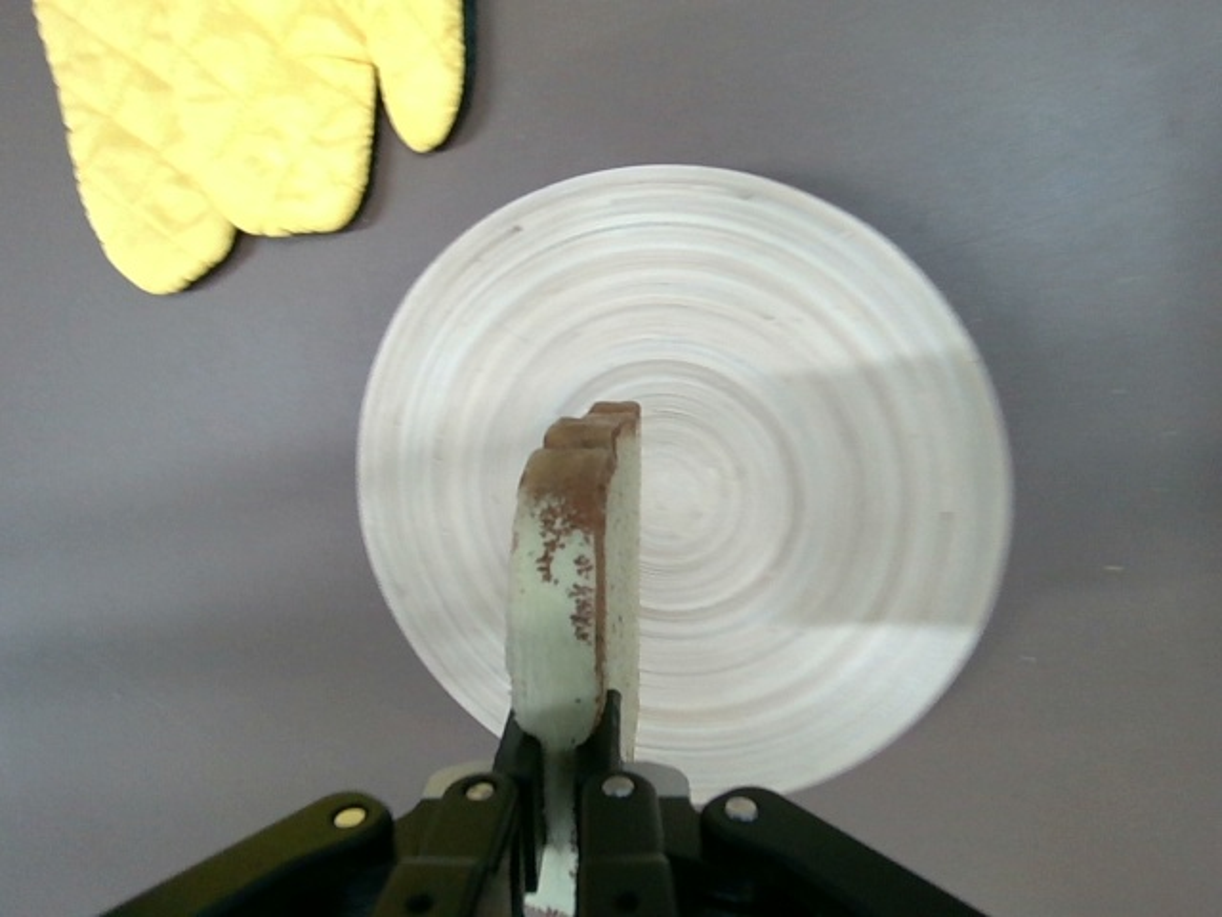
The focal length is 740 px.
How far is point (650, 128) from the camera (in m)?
0.349
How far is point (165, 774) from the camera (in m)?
0.517
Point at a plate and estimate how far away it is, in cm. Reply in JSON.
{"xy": [825, 505], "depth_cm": 34.5}
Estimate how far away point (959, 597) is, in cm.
31.8
